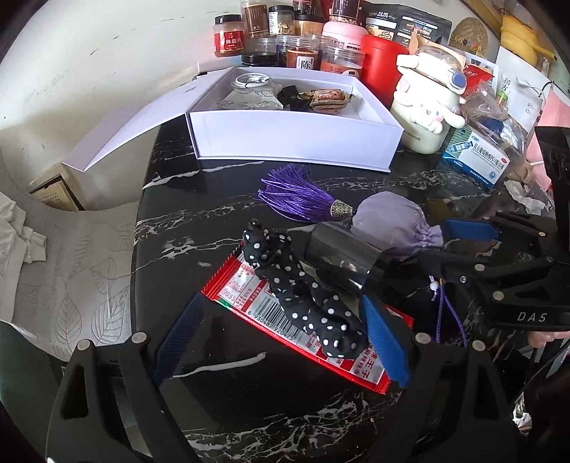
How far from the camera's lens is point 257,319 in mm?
124

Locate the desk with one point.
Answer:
(249, 420)

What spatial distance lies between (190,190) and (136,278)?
0.328 ft

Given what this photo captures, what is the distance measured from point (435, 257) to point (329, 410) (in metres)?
0.121

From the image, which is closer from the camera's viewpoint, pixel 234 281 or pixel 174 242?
pixel 234 281

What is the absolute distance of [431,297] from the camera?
14.3 centimetres

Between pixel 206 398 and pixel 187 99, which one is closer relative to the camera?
pixel 206 398

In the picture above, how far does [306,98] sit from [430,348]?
1.191 feet

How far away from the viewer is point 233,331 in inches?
5.04

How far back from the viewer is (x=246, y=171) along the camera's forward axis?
218 millimetres

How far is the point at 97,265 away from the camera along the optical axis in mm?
426

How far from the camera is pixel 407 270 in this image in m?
0.159

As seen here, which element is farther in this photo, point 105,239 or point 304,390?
point 105,239

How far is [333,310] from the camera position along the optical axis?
4.22 inches

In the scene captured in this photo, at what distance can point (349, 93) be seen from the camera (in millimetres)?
344

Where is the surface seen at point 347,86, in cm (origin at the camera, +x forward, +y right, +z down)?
(33.4, 12.3, -26.8)

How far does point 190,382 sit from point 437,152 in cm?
43.8

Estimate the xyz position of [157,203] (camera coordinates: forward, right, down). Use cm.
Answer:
(18.9, -12.2, -2.5)
